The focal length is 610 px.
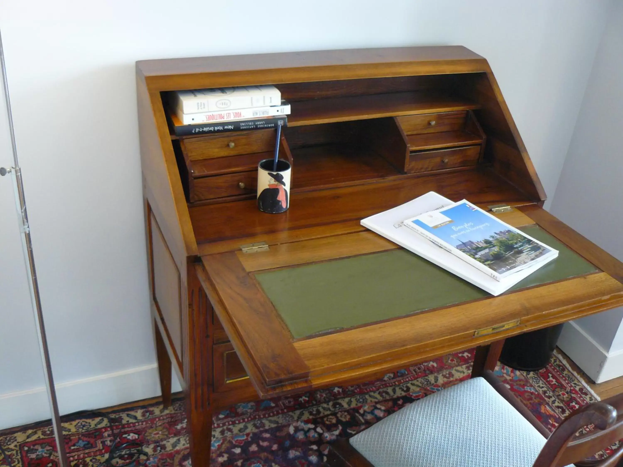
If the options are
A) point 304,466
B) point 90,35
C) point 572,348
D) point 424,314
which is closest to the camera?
point 424,314

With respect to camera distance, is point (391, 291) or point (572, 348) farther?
point (572, 348)

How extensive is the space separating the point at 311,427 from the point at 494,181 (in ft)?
3.04

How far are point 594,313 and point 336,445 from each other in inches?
23.3

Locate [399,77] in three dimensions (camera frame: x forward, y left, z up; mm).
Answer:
(1696, -244, 430)

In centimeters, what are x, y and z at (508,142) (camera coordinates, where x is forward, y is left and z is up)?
(160, -51, 24)

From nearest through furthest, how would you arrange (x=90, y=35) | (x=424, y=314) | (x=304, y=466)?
1. (x=424, y=314)
2. (x=90, y=35)
3. (x=304, y=466)

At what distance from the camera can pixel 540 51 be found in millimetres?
1923

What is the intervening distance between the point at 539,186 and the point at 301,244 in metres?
0.66

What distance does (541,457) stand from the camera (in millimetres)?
911

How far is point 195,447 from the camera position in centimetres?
147

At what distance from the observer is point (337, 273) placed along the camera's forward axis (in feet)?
3.99

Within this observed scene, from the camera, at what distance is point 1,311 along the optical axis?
1.68 meters

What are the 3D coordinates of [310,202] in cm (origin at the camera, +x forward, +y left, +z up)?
(147, 0, 7)

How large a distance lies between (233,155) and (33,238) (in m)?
0.61

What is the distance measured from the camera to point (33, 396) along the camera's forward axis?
1829mm

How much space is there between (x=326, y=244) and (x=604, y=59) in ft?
4.16

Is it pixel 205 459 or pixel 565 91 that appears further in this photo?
pixel 565 91

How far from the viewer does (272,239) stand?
132 centimetres

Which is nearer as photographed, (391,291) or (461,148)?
(391,291)

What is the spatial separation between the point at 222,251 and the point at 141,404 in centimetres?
95

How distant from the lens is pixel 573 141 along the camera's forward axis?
2.14 m

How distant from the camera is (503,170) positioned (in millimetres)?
1641
